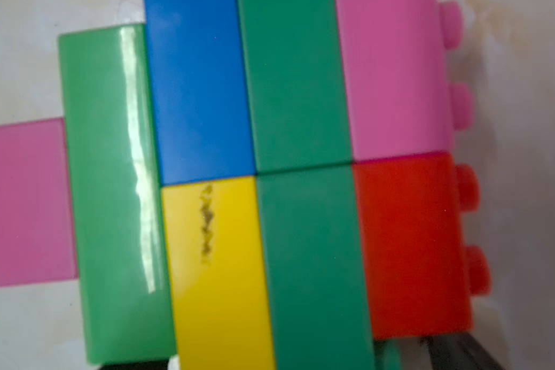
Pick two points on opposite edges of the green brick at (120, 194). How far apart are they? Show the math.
Physical span ≈ 1.8 cm
Edges: (72, 199), (159, 190)
Span in the image = √((159 − 72)² + (199 − 190)²) = 87 px
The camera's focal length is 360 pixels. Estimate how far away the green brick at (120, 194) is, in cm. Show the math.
Distance from the camera = focal length × physical span / span in the image = 360 × 1.8 / 87 = 7.4 cm
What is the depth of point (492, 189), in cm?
9.8
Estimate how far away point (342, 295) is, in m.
0.07
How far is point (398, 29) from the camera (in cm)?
7.0
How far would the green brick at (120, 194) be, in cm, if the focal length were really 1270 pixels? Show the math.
Distance from the camera = focal length × physical span / span in the image = 1270 × 1.8 / 87 = 26.3 cm
